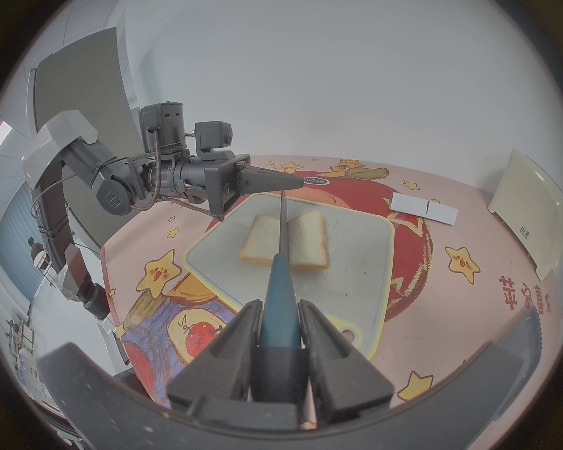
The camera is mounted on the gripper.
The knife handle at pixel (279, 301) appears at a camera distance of 3.1 inches.
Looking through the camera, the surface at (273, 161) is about 18.5 inches away.
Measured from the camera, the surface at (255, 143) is 20.6 inches away.
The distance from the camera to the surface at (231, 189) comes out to 6.3 inches.
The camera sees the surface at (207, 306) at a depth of 5.8 inches.
